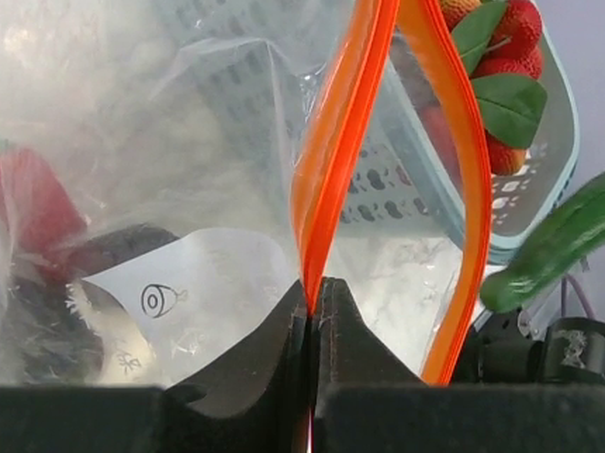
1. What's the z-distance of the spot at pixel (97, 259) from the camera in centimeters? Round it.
31 cm.
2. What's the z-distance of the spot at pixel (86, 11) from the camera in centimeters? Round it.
34 cm.
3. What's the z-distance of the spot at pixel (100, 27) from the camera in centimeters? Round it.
35 cm.
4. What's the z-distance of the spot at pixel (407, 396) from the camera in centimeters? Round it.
3 cm.
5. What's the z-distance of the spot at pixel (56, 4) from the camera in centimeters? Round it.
33 cm.
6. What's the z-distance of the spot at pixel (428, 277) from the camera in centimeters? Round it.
54 cm.
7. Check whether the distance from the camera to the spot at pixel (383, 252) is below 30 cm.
No.
